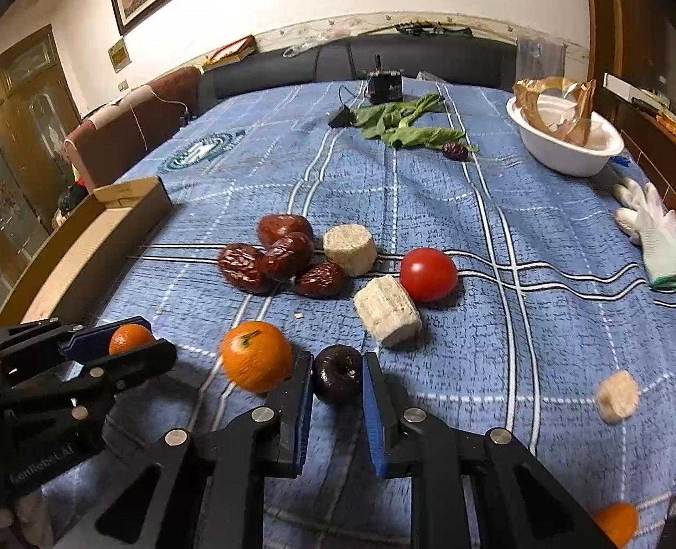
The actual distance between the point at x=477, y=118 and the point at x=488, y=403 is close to 38.1 centimeters.
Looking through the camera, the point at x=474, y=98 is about 39.0 centimeters away.
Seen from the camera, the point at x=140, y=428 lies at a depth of 12.0 centimeters.
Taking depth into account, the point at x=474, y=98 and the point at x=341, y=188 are 37.0 centimeters apart.
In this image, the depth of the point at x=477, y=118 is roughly 32.9 centimeters.
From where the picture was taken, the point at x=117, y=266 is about 21.7 centimeters away.
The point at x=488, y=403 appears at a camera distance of 11.0 centimeters.
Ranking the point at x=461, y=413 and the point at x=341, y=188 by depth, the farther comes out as the point at x=341, y=188.
